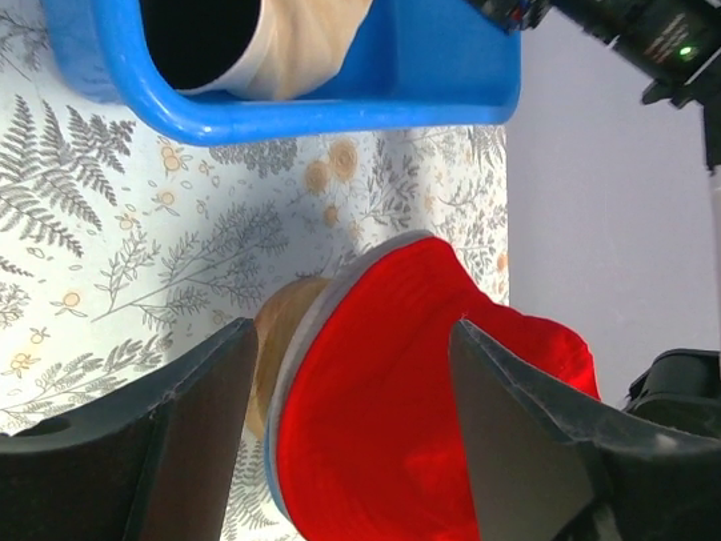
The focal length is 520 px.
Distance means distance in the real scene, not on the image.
Question: how far between the point at x=204, y=104 and the point at x=567, y=23
Answer: 0.675 metres

Question: In this picture, how far from the camera is the point at x=204, y=104?
Answer: 0.223 metres

Question: How far is the point at x=119, y=507 to the point at x=555, y=453?
Answer: 0.059 metres

Question: In this image, which is closer: the point at x=691, y=283 or the point at x=484, y=488?
Answer: the point at x=484, y=488

Question: What's the depth to the point at x=648, y=532?
Answer: 0.055 metres

Question: Tell me the distance from the viewpoint to the point at x=555, y=453.
Answer: 0.072 metres

